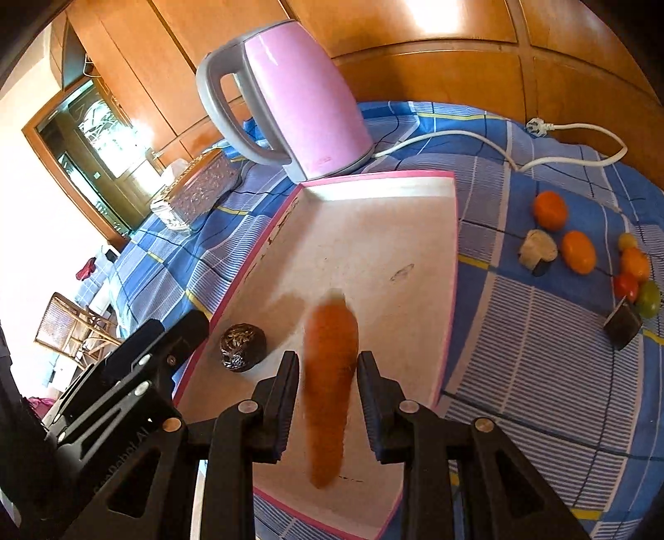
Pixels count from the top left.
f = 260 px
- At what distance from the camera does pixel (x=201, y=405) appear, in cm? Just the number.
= 19.2
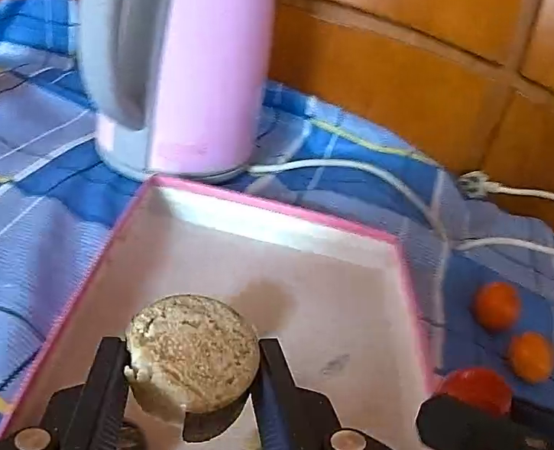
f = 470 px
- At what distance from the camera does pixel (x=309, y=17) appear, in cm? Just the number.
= 50.6
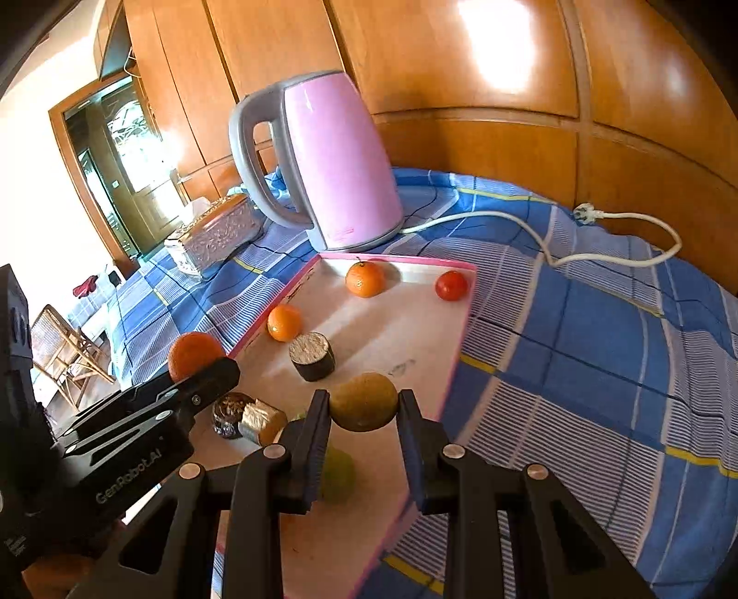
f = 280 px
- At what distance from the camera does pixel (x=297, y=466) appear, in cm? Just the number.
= 7.5
